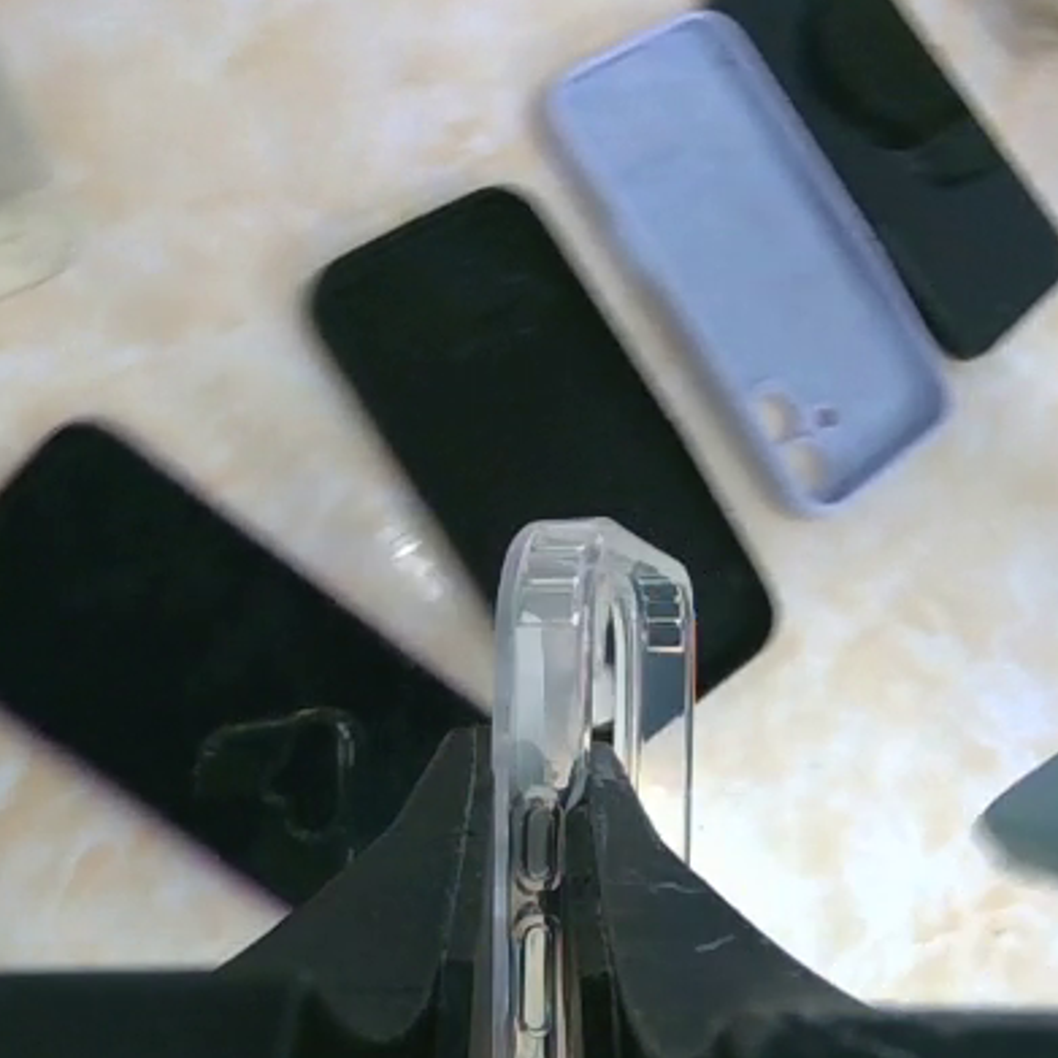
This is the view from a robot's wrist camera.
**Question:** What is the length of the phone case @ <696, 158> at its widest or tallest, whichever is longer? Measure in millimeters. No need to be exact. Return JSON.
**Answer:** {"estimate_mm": 152}

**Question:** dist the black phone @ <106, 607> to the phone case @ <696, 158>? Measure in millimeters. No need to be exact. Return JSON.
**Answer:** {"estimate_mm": 220}

